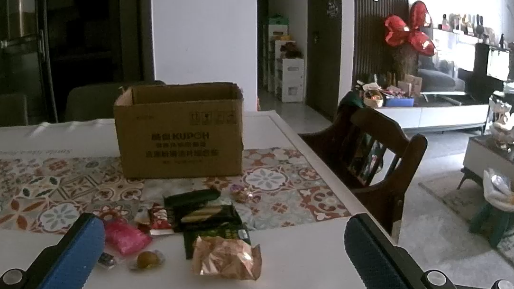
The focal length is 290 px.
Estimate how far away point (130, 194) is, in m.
0.494
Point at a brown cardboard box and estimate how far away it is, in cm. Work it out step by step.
Pixel: (174, 131)
Edges: (117, 133), (242, 128)
Span in the image = sqrt((242 - 117)**2 + (133 - 128)**2) = 125 px
Physical span ~ 22.6 cm
Distance from the camera = focal length * physical span / span in the image = 290 * 22.6 / 125 = 52.4 cm
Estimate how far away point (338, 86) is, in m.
2.925
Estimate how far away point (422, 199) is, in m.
1.616
